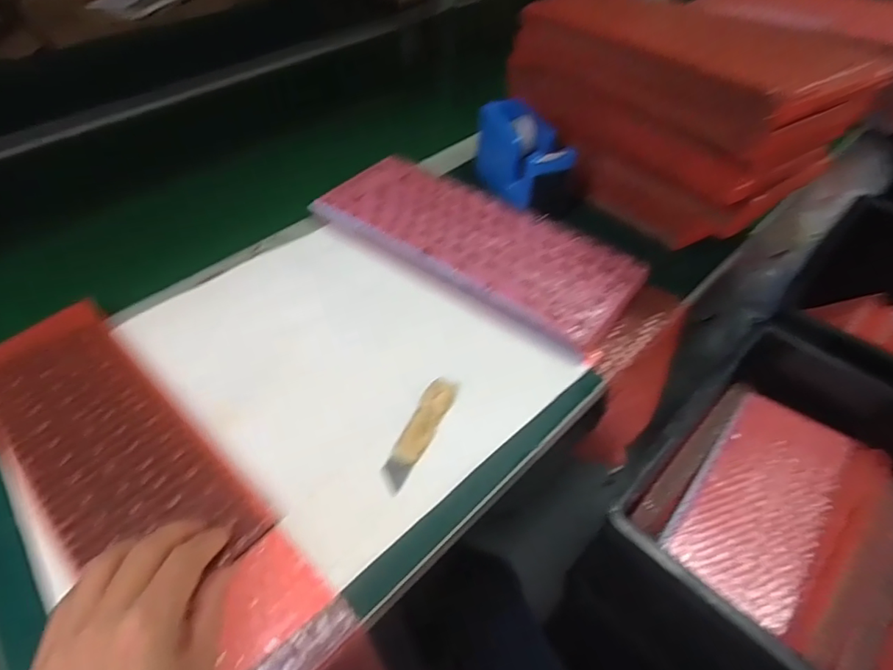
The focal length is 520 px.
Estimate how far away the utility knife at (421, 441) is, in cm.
36.7
